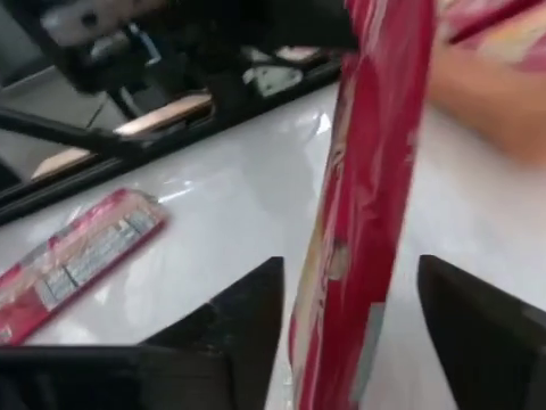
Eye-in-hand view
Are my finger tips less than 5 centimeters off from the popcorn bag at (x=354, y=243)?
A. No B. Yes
B
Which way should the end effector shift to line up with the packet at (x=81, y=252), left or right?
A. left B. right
A
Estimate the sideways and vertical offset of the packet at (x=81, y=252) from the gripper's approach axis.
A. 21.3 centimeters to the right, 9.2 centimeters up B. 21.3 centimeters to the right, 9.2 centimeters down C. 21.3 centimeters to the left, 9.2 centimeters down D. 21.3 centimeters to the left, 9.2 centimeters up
C
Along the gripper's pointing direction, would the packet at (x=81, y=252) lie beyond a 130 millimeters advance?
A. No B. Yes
B
